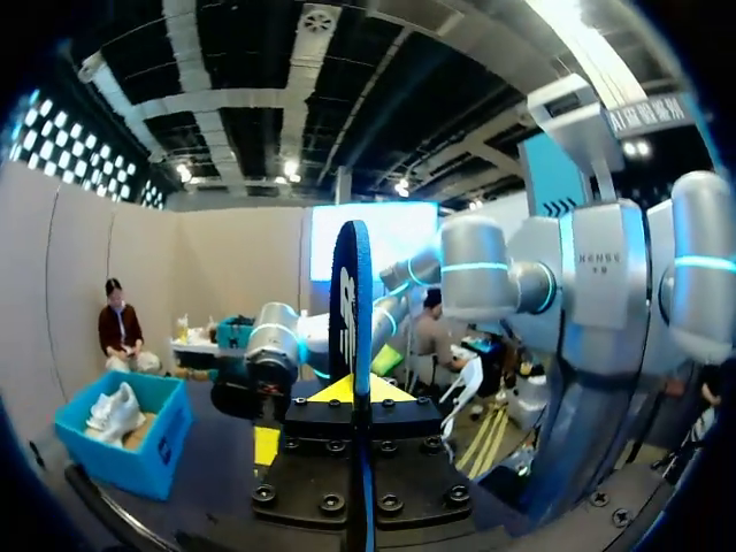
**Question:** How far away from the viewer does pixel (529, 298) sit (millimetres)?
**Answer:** 412

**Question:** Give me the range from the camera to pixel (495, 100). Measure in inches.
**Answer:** 159.9

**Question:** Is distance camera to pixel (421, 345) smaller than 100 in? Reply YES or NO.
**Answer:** YES

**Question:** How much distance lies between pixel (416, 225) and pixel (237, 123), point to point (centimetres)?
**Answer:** 626.0

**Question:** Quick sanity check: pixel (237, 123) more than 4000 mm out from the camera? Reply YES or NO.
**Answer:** YES

